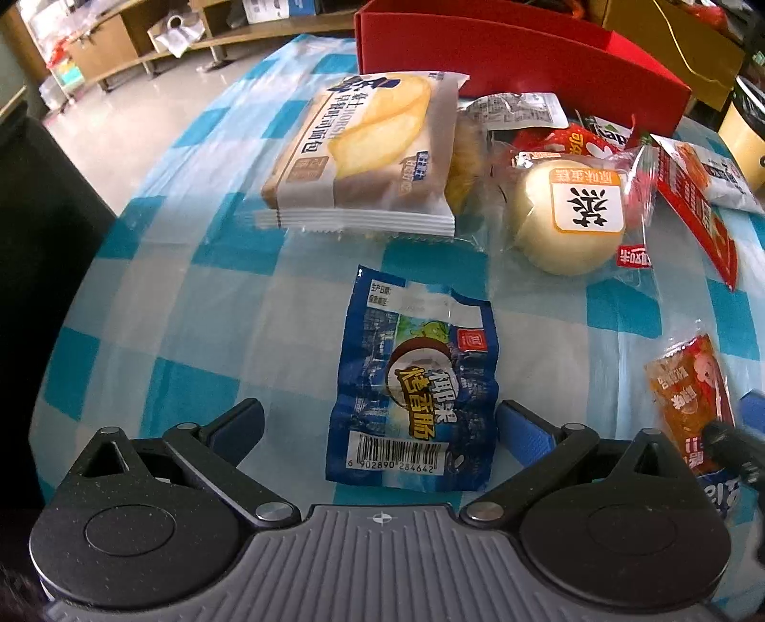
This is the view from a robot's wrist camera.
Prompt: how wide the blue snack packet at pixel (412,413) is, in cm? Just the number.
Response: 6.8

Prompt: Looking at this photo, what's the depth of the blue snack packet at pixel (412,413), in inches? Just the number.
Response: 5.5

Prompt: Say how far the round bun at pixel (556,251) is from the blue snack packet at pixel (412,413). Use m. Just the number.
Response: 0.097

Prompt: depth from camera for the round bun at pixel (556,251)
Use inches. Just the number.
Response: 5.8

